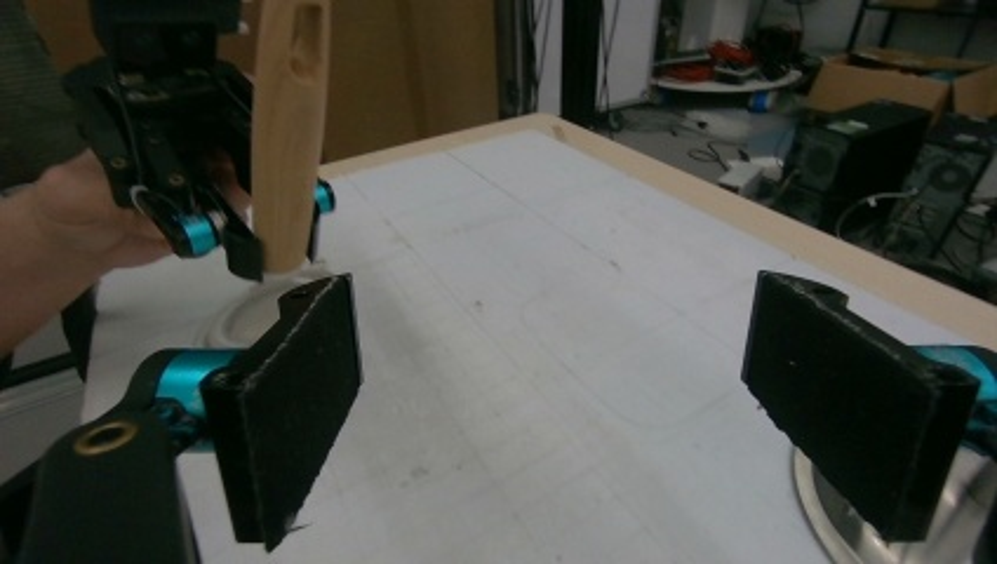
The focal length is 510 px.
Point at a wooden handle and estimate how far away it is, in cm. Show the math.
Location: (292, 52)
Edges: (251, 133), (322, 137)
Size in the image = √((322 − 251)² + (137 − 133)²) = 71 px
Physical size ≈ 2.1 cm
Depth = focal length × physical size ÷ size in the image = 510 × 2.1 ÷ 71 = 15.1 cm
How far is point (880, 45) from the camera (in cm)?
254.6
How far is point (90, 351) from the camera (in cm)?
36.3
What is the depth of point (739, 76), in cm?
263.8
